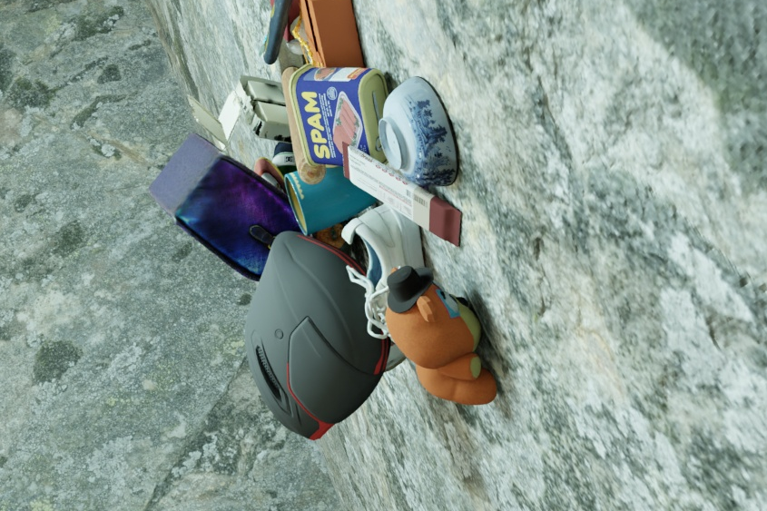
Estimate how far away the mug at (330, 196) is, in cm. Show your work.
Opposite edges: (300, 229), (375, 199)
Physical span: about 10.7 cm
Apparent span = sqrt((375 - 300)^2 + (229 - 199)^2) = 81 px
Focal length: about 830 px
Depth = focal length * physical span / apparent span = 830 * 10.7 / 81 = 109.6 cm
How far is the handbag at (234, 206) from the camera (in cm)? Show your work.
Opposite edges: (183, 141), (298, 231)
Physical span: about 21.1 cm
Apparent span = sqrt((298 - 183)^2 + (231 - 141)^2) = 146 px
Depth = focal length * physical span / apparent span = 830 * 21.1 / 146 = 120.0 cm
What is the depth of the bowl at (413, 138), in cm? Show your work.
Opposite edges: (408, 78), (446, 185)
Physical span: about 11.1 cm
Apparent span = sqrt((446 - 408)^2 + (185 - 78)^2) = 114 px
Depth = focal length * physical span / apparent span = 830 * 11.1 / 114 = 80.8 cm
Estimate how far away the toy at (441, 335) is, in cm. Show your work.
Opposite edges: (395, 268), (484, 404)
Physical span: about 17.1 cm
Apparent span = sqrt((484 - 395)^2 + (404 - 268)^2) = 163 px
Depth = focal length * physical span / apparent span = 830 * 17.1 / 163 = 87.1 cm
